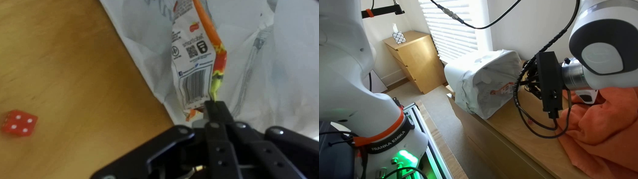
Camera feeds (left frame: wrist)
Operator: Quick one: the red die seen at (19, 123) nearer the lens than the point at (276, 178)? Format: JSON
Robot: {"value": false}
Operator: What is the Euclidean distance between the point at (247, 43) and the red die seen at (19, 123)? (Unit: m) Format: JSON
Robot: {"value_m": 0.346}
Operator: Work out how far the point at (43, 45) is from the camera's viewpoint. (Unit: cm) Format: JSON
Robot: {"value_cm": 19.0}
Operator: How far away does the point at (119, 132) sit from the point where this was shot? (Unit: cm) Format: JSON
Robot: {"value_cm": 23.0}
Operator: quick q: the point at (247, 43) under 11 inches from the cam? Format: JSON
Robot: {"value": false}
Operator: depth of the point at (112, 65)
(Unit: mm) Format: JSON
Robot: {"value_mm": 237}
